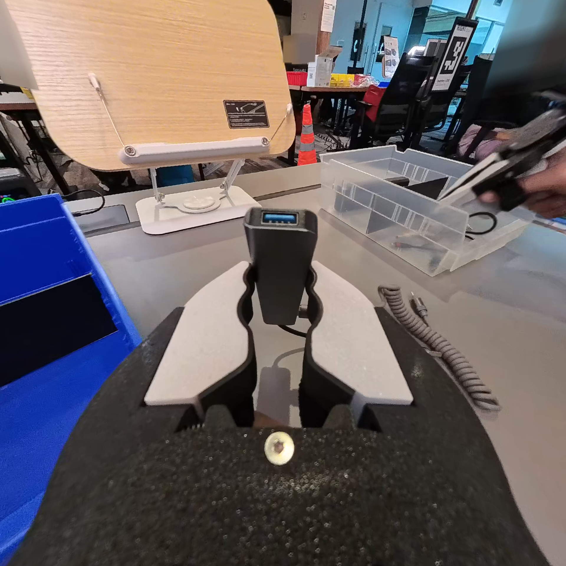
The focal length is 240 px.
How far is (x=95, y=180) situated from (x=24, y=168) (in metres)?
0.63

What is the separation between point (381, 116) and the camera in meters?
2.45

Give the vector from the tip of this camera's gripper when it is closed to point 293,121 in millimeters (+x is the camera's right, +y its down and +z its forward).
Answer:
(20, -271, 272)

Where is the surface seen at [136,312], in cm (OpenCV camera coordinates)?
(-17.0, 3.5, 27.6)

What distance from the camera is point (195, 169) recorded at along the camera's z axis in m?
2.57

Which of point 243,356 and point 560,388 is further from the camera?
point 560,388

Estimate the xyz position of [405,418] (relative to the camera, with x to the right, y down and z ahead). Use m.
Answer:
(0.030, 0.033, 0.058)

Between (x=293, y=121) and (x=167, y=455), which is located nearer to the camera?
(x=167, y=455)

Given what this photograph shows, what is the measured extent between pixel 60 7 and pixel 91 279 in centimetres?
32.7

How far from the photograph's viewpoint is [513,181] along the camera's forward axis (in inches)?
10.98

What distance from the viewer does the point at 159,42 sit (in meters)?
0.32

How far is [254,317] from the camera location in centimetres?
27.7

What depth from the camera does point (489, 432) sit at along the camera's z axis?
193 mm

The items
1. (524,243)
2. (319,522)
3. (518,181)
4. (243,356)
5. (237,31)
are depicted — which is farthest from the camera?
(524,243)

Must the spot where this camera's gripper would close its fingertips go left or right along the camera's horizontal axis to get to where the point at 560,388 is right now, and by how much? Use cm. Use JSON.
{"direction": "right", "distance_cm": 26.2}

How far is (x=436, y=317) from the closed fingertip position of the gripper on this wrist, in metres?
0.24

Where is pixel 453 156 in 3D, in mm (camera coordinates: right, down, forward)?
(1268, -937, 1766)

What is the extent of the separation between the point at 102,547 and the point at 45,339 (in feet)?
0.82

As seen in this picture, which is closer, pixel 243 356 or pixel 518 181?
pixel 243 356

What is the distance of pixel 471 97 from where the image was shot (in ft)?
5.07

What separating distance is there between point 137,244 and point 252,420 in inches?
13.05

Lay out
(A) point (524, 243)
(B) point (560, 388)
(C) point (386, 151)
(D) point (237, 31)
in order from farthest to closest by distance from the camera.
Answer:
1. (C) point (386, 151)
2. (A) point (524, 243)
3. (D) point (237, 31)
4. (B) point (560, 388)

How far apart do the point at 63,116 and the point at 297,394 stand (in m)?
0.41

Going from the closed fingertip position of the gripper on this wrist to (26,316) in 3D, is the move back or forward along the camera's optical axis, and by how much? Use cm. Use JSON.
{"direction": "forward", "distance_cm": 4.7}

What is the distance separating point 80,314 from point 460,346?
38.1cm

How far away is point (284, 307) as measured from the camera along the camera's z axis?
0.14m

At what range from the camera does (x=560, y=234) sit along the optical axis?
1.477ft
